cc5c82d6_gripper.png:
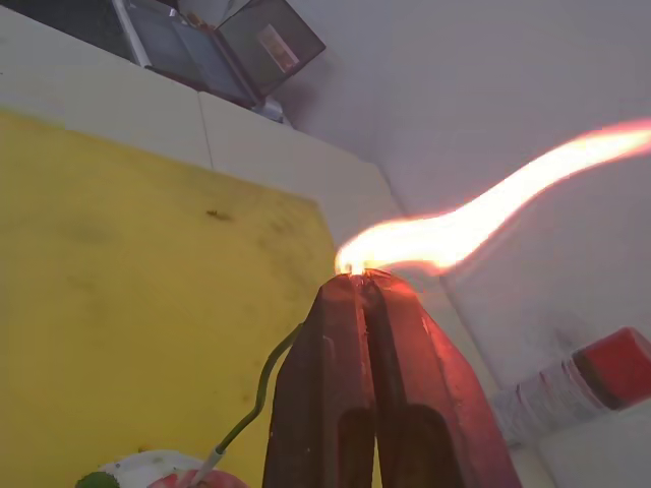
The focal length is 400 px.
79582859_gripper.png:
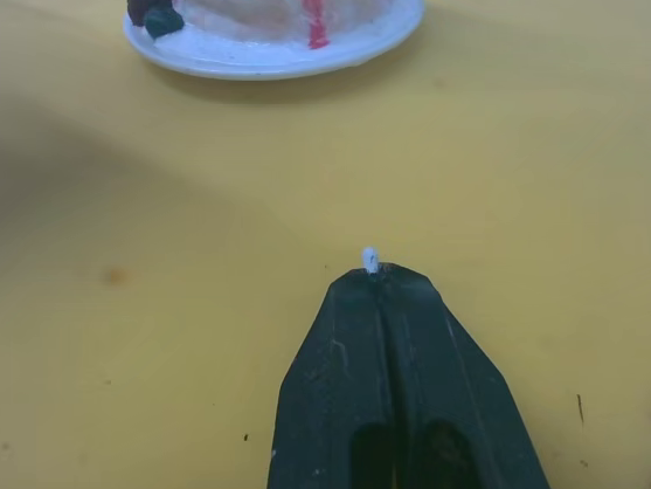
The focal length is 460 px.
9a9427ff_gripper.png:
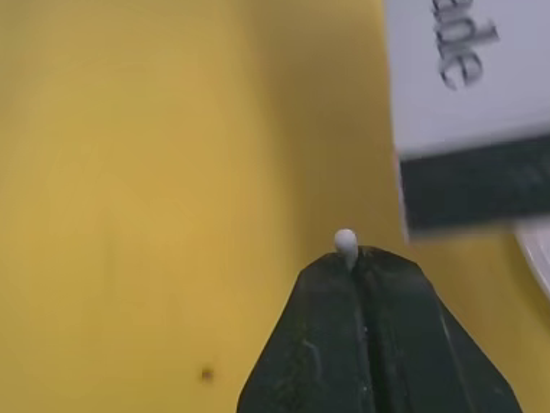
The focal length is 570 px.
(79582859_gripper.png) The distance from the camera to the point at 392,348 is 0.070 m.
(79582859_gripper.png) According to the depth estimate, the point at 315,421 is 0.061 m from the camera.
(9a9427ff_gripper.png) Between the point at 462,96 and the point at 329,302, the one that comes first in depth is the point at 329,302.
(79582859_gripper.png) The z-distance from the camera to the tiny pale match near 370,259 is 0.099 m.
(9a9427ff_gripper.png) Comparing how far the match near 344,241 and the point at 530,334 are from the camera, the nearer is the match near 344,241.
